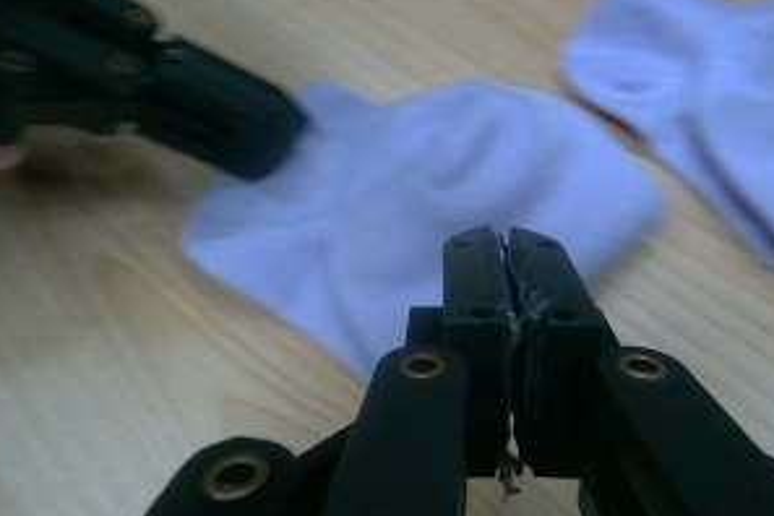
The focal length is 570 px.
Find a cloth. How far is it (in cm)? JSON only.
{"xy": [478, 155], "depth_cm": 13.9}
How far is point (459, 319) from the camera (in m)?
0.08
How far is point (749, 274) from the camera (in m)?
0.15
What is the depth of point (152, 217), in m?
0.17
